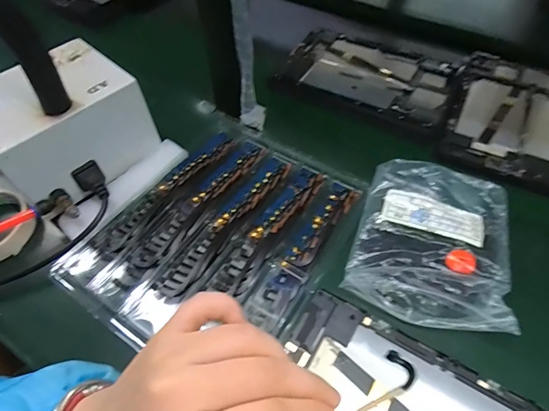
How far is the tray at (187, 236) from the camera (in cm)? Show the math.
Opposite edges: (116, 335), (317, 165)
True span ≈ 27.4 cm
Span in the image = √((317 − 116)² + (335 − 165)²) = 263 px
Focal length ≈ 370 px
Depth = focal length × true span / span in the image = 370 × 27.4 / 263 = 38.5 cm
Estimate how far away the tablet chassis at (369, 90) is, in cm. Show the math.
Opposite edges: (291, 51), (453, 108)
True span ≈ 23.9 cm
Span in the image = √((453 − 291)² + (108 − 51)²) = 172 px
Depth = focal length × true span / span in the image = 370 × 23.9 / 172 = 51.4 cm
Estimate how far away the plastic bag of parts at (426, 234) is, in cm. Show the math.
Opposite edges: (338, 286), (511, 286)
True span ≈ 16.8 cm
Span in the image = 511 − 338 = 173 px
Depth = focal length × true span / span in the image = 370 × 16.8 / 173 = 35.9 cm
